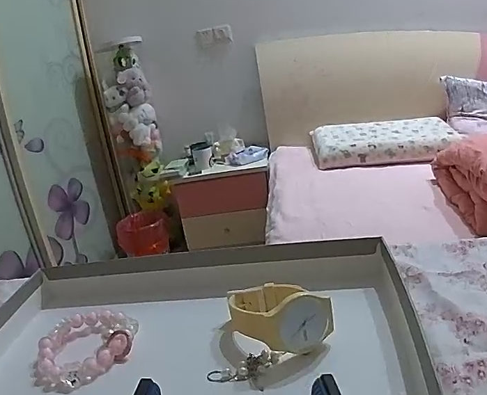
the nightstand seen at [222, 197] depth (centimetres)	201
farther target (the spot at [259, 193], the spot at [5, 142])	spot at [259, 193]
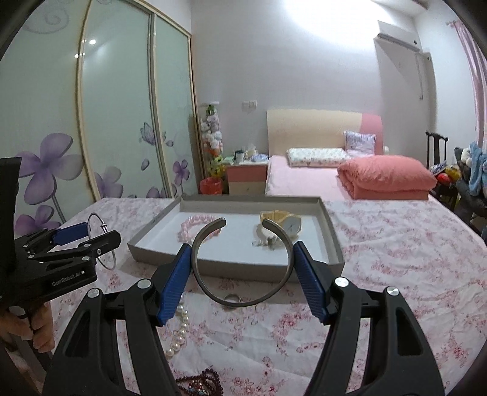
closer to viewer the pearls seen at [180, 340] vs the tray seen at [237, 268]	pearls
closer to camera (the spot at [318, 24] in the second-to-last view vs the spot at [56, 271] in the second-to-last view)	spot at [56, 271] in the second-to-last view
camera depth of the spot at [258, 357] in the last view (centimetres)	13
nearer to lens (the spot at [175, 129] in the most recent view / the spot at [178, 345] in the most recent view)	spot at [178, 345] in the most recent view
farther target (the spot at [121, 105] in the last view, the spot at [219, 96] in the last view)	spot at [219, 96] in the last view
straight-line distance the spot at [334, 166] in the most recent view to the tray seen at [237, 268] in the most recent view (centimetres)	175
